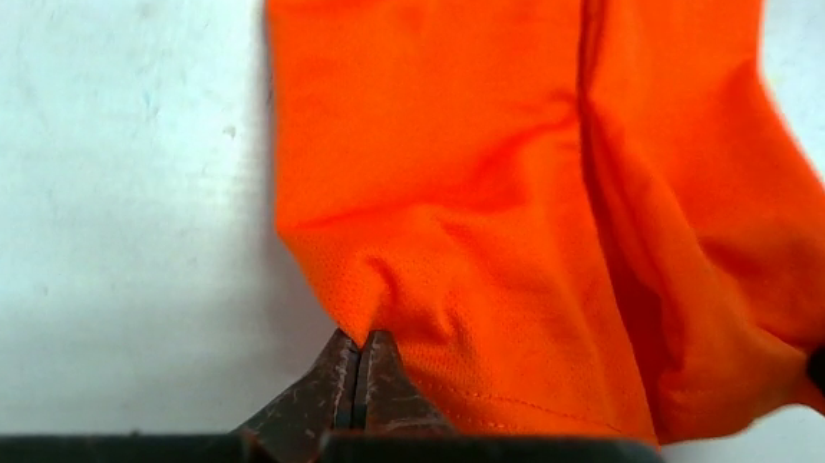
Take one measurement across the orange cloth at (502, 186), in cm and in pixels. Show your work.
Physical size ≈ 19.5 cm
Endpoints: (277, 186), (819, 186)
Size in pixels = 819 - 277 = 542 px
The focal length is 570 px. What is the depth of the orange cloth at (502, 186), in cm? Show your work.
Depth = focal length * physical size / size in pixels = 570 * 19.5 / 542 = 20.5 cm
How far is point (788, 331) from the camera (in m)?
0.186
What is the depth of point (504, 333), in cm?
17.3
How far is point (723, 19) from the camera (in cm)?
24.4
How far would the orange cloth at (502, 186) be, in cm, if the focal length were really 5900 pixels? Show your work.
Depth = focal length * physical size / size in pixels = 5900 * 19.5 / 542 = 212.3 cm
